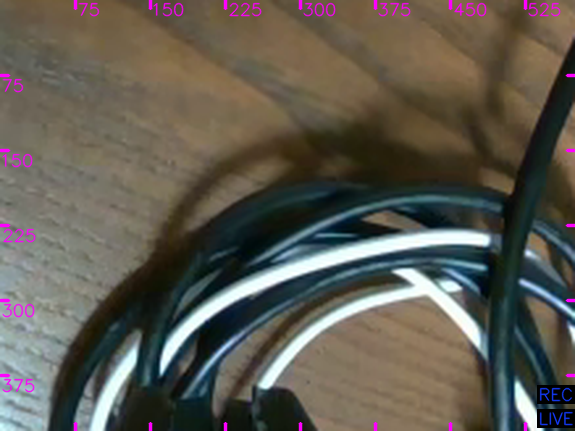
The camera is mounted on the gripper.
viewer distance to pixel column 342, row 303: 17.6 centimeters
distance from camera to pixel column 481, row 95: 17.6 centimeters
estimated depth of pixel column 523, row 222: 17.1 centimeters
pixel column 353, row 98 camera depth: 16.7 centimeters
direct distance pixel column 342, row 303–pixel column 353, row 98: 4.2 centimeters
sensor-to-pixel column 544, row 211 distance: 18.9 centimeters
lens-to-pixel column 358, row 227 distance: 16.8 centimeters
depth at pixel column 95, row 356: 16.4 centimeters
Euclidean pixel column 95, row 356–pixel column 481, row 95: 9.3 centimeters
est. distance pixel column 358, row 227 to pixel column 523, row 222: 3.2 centimeters
